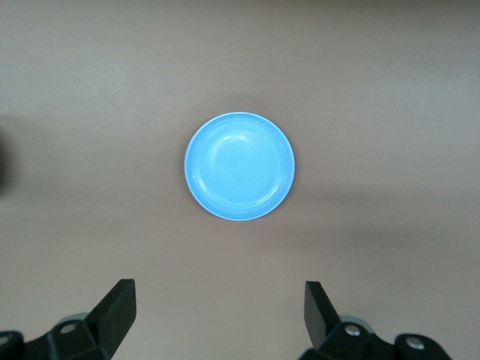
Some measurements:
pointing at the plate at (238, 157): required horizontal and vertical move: Right by 0.4 inches and up by 2.3 inches
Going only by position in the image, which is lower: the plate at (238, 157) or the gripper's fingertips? The gripper's fingertips
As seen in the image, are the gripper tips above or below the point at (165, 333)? Above
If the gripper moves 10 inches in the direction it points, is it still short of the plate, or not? Yep
